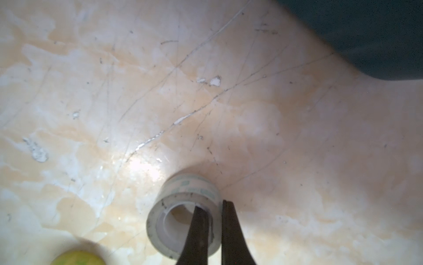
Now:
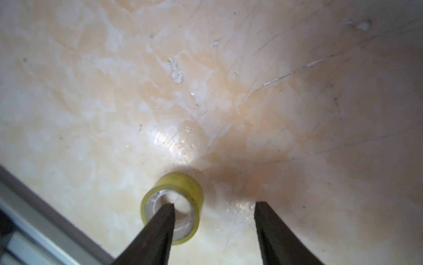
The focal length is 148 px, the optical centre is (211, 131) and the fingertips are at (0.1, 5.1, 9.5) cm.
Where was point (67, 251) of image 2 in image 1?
out of view
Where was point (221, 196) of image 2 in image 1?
[126, 261]
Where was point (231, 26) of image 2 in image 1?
[87, 96]
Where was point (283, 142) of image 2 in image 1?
[171, 195]
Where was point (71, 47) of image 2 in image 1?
out of view
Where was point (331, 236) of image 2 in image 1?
out of view
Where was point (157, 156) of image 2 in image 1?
[40, 241]
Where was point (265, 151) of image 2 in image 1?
[156, 208]
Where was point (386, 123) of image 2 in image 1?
[255, 160]
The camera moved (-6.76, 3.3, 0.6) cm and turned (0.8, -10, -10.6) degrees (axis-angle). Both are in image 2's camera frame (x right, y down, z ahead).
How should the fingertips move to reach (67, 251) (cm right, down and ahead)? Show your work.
Same point in image 1: out of view, so can't triangulate
Estimated depth ≈ 13.7 cm
Right of the camera ≈ -13.4 cm
Down from the camera ≈ 10.3 cm
Offset = (right, down, depth) − fingertips = (-13.4, 10.3, 13.7) − (0.1, 5.1, 9.5) = (-13.5, 5.2, 4.2) cm
Between the fingers? no
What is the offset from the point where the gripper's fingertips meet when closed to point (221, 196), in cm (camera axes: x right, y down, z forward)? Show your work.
Same point in image 1: (126, 261)
Lens distortion: small
Without the rotation = (126, 261) rotated by (-0.8, 10, 10.6) degrees = (137, 238)
Shift in x = 137 − 221 = -84 px
Pixels from centre = 137 − 211 = -74 px
Depth = (focal length × move right − pixels from centre × move ahead) ÷ shift = (148 × (-6.76) − (-74) × 0.6) ÷ (-84) = (-1000.48 − (-44.4)) ÷ (-84) = -956.08 ÷ (-84) = 11.4 cm
Right of the camera ≈ 0.8 cm
Down from the camera ≈ 4.7 cm
Offset = (right, down, depth) − fingertips = (0.8, 4.7, 11.4) − (0.1, 5.1, 9.5) = (0.7, -0.4, 1.9) cm
Between the fingers? no
